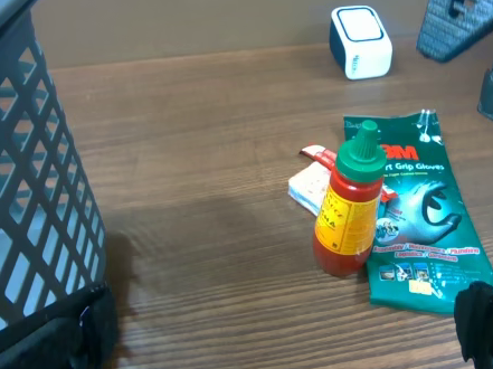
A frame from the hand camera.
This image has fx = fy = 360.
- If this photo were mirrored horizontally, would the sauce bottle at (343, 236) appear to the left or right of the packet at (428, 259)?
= right
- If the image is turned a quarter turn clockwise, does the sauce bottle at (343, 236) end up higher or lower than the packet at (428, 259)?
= higher
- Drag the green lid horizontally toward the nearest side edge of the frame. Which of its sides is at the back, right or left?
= left
